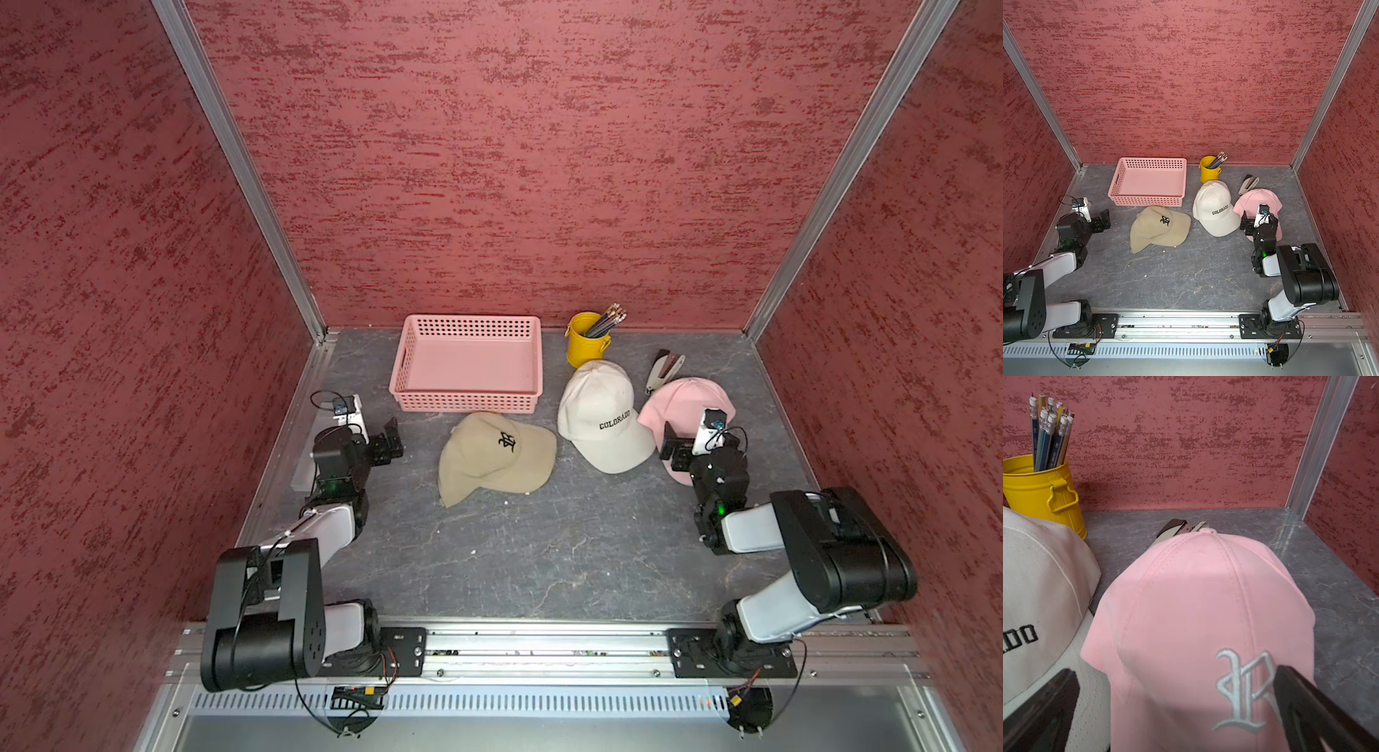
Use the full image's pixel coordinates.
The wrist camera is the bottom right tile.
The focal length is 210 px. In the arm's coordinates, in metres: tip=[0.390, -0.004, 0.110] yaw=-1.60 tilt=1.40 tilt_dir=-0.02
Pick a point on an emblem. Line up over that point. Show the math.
Emblem: at (1244, 688)
Where the gripper would land: (1175, 715)
Error right in the picture ≈ 0.036 m
Error up in the picture ≈ 0.006 m
Picture right, in the arm's axes = (cos(yaw), sin(yaw)) = (cos(-1.60), sin(-1.60)) = (-0.029, -1.000)
Picture up, in the arm's axes = (-sin(yaw), cos(yaw)) = (1.000, -0.029)
Move = error right · picture right + error up · picture up = 0.036 · (-0.029, -1.000) + 0.006 · (1.000, -0.029) = (0.005, -0.036) m
Target = tip + move = (0.390, -0.004) + (0.005, -0.036) = (0.395, -0.040) m
Length of the move = √(0.005² + (-0.036)²) = 0.036 m
Lined up to begin with (within 0.02 m)? 0.036 ≥ 0.02, so no
